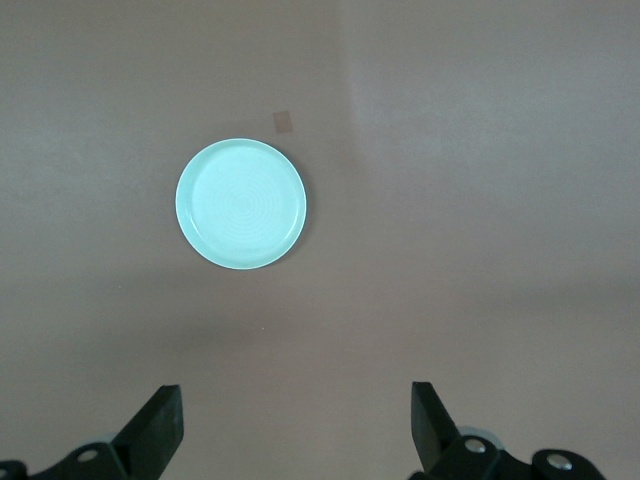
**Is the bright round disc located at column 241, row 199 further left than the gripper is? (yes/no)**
Yes

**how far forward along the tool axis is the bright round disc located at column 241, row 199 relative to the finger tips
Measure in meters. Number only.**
0.406

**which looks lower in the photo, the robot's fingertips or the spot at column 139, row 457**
The spot at column 139, row 457

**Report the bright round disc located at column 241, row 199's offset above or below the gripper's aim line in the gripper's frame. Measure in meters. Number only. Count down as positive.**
-0.092

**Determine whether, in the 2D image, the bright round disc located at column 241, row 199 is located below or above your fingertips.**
Above

